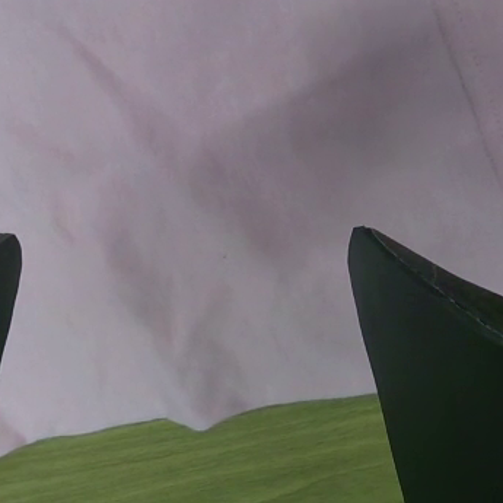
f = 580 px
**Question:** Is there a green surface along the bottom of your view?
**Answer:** Yes, there is.

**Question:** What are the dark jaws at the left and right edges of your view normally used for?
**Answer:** They are normally used for gripping and picking things up.

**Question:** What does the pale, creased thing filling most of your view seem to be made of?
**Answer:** It seems to be made of thin fabric.

